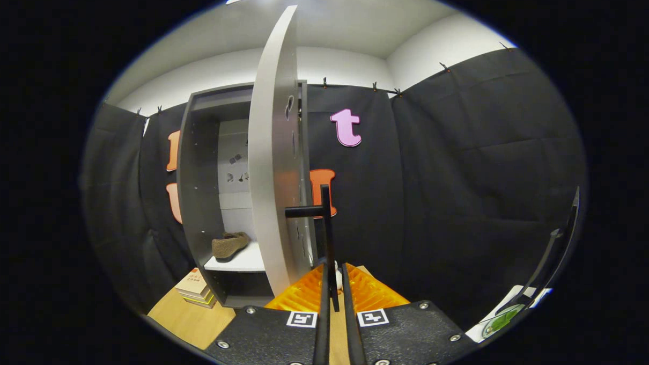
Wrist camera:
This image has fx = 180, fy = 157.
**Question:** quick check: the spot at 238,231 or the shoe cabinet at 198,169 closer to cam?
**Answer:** The shoe cabinet at 198,169.

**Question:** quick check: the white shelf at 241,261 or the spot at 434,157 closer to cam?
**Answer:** The white shelf at 241,261.

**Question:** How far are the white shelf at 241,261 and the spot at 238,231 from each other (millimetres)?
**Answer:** About 219mm.

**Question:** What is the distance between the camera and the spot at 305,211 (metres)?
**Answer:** About 0.139m.

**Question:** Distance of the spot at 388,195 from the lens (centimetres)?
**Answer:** About 89.0cm.

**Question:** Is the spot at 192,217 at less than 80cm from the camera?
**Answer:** Yes.

